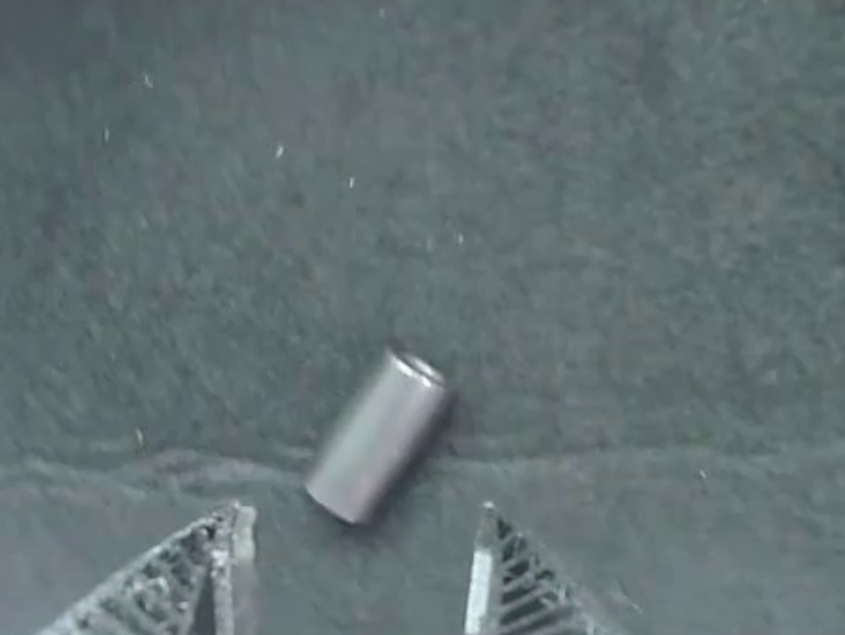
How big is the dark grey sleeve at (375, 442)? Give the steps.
Real size ≈ 3.7 cm
Endpoints: (329, 510), (428, 365)
Apparent size = √((428 − 329)² + (510 − 365)²) = 176 px
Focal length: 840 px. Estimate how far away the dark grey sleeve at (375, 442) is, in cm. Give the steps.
Depth = focal length × real size / apparent size = 840 × 3.7 / 176 = 17.7 cm
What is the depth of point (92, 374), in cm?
20.9
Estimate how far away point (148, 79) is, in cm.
19.4
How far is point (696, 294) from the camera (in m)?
0.159
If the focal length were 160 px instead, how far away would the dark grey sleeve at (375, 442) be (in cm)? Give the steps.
Depth = focal length × real size / apparent size = 160 × 3.7 / 176 = 3.4 cm
